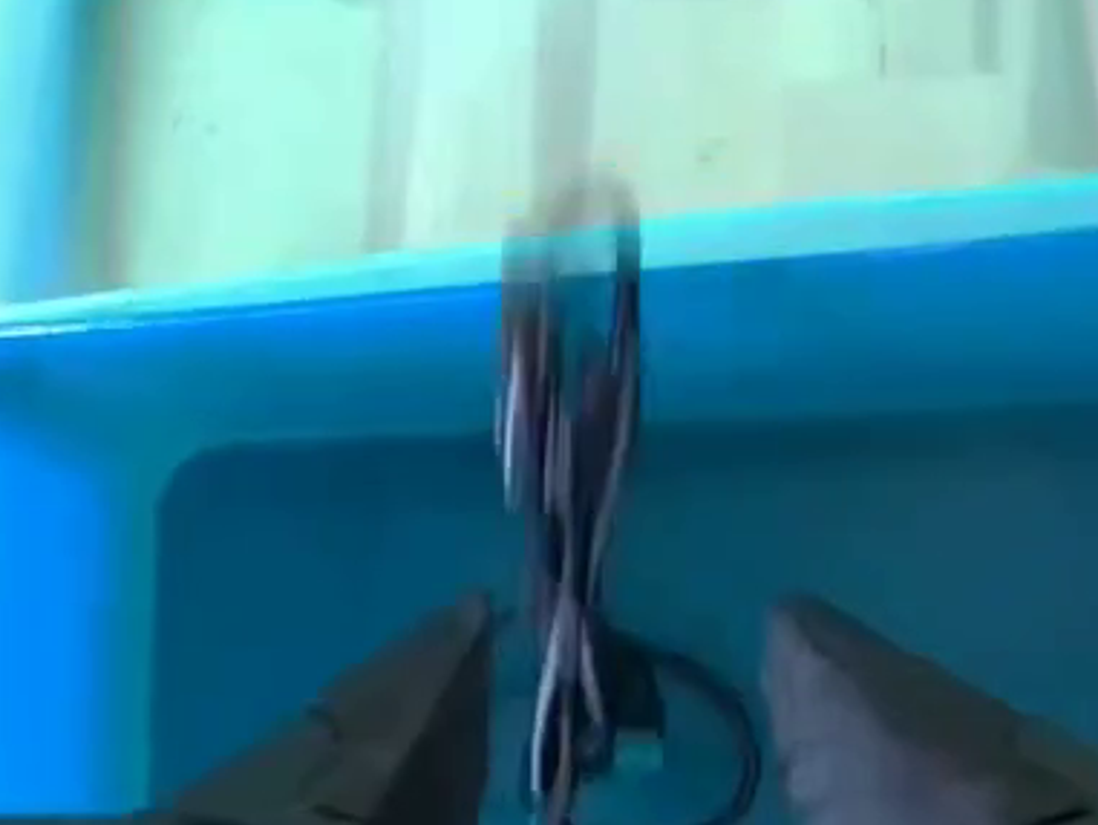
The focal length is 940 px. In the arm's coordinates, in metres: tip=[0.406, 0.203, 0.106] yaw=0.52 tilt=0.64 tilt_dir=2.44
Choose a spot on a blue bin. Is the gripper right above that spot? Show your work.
Blue bin: at (1082, 445)
Going straight down, the gripper lands at: (715, 683)
Error right in the image ≈ 0.076 m
Error up in the image ≈ 0.045 m
Image right, in the arm's axes = (cos(yaw), sin(yaw)) = (cos(0.52), sin(0.52)) = (0.868, 0.497)
Image up, in the arm's axes = (-sin(yaw), cos(yaw)) = (-0.497, 0.868)
Move = error right · image right + error up · image up = 0.076 · (0.868, 0.497) + 0.045 · (-0.497, 0.868) = (0.044, 0.077) m
Target = tip + move = (0.406, 0.203) + (0.044, 0.077) = (0.450, 0.280) m
Length of the move = √(0.044² + 0.077²) = 0.089 m
Lined up (within 0.02 m)? 0.089 ≥ 0.02, so no
